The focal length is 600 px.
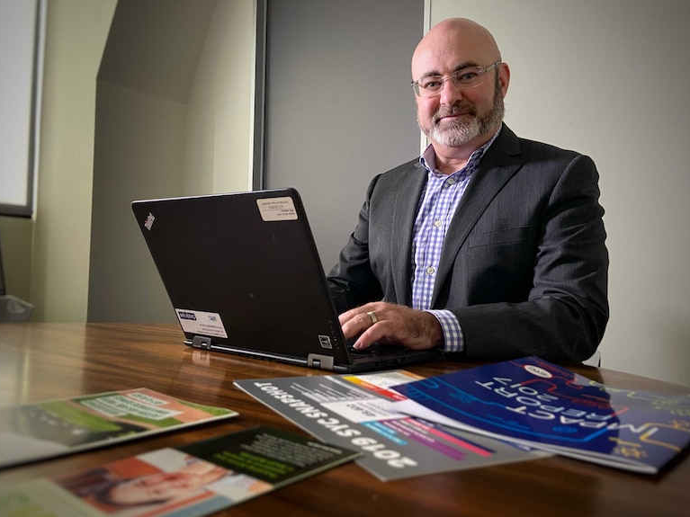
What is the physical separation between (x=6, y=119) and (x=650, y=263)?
2.03m

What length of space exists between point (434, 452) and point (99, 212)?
9.40 feet

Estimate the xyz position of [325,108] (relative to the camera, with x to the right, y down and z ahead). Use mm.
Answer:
(-106, -798, 3179)

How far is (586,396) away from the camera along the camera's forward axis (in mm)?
685

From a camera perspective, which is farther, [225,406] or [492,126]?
[492,126]

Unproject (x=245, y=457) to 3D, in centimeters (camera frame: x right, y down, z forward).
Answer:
(-7, 15, 44)

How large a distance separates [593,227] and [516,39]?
1324mm

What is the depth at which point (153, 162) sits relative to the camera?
11.0ft

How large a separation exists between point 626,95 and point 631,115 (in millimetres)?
78

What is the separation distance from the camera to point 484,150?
170cm

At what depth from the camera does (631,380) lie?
0.89 m

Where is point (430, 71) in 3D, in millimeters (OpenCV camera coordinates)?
(259, -568, 1819)

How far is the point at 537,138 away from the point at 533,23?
465 millimetres

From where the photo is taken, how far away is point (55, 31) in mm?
2131

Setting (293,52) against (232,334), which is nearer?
(232,334)

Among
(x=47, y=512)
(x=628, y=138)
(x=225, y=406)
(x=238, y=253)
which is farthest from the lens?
(x=628, y=138)

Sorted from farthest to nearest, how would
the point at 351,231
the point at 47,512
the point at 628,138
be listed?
1. the point at 351,231
2. the point at 628,138
3. the point at 47,512

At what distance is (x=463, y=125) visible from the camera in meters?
1.78

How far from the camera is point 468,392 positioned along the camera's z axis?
26.2 inches

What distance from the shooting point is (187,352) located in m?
1.04

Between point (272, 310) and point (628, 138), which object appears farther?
point (628, 138)

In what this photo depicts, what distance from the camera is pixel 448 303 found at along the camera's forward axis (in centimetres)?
155

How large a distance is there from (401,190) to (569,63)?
39.5 inches
